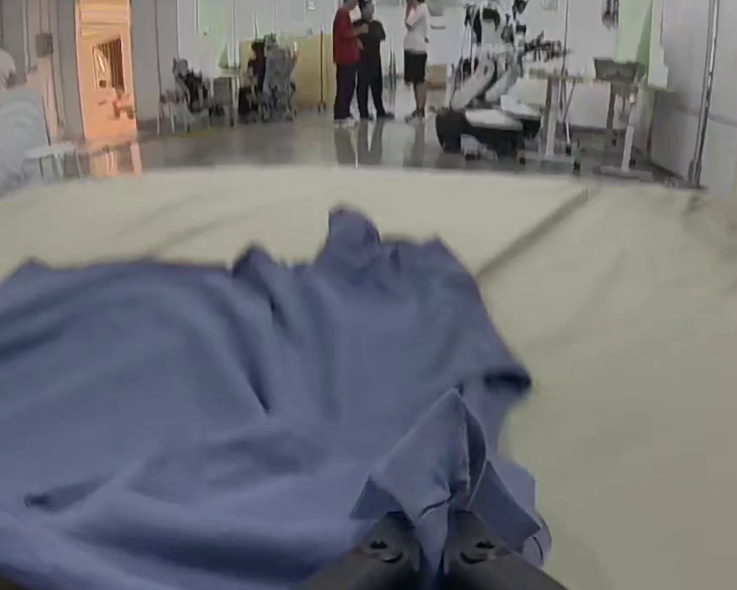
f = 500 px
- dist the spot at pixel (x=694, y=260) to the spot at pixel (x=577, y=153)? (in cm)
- 393.9 cm
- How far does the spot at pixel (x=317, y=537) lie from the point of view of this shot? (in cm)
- 17.2 cm
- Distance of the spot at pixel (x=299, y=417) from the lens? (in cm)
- 31.7 cm
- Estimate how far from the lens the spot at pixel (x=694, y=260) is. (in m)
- 0.571 m
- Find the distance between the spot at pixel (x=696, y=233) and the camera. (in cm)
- 68.7 cm
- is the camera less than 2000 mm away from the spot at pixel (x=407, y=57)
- no
